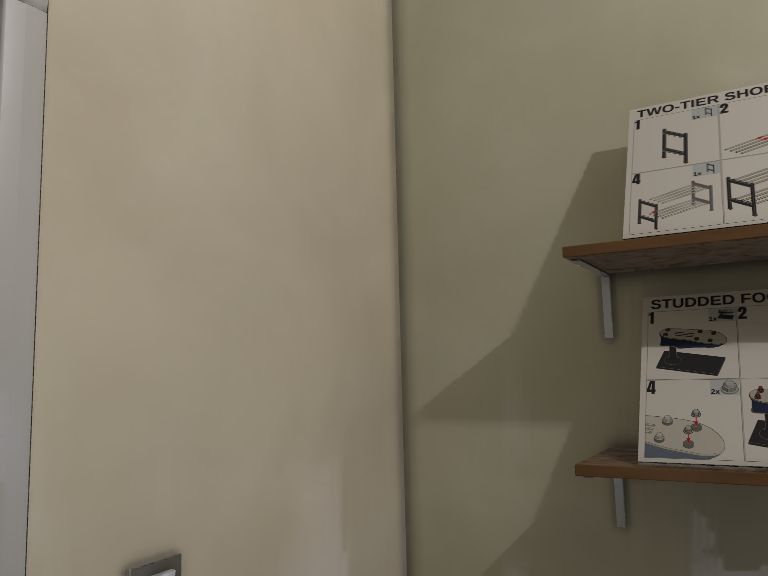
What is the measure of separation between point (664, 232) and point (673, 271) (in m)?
0.22

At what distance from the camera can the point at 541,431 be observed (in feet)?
4.33

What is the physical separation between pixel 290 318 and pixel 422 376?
0.41m

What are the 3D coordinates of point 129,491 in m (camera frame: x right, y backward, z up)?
(-0.319, -0.854, -0.255)

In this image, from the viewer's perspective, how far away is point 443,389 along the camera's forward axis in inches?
56.43

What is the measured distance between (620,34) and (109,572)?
4.096 feet

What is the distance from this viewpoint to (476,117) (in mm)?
1455

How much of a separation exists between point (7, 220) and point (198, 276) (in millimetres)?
285

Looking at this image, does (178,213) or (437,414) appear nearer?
(178,213)

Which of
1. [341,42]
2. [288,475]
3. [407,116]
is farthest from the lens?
[407,116]

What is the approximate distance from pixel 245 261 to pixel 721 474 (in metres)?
0.76

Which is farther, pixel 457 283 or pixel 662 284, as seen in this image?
pixel 457 283

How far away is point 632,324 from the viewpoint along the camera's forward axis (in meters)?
1.25

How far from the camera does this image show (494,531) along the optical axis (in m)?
1.35

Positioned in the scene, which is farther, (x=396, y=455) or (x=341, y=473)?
(x=396, y=455)

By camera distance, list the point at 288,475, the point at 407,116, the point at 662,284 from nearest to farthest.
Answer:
the point at 288,475 < the point at 662,284 < the point at 407,116

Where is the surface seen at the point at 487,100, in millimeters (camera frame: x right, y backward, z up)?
(219, -1446, 398)

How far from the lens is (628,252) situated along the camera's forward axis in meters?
1.05

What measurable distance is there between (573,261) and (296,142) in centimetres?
52.6

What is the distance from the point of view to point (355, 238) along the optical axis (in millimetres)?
1369

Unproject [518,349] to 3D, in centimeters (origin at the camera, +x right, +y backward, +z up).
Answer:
(26.8, -136.0, -12.3)

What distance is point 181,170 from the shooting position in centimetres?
97.5

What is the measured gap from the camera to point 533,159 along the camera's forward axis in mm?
1382
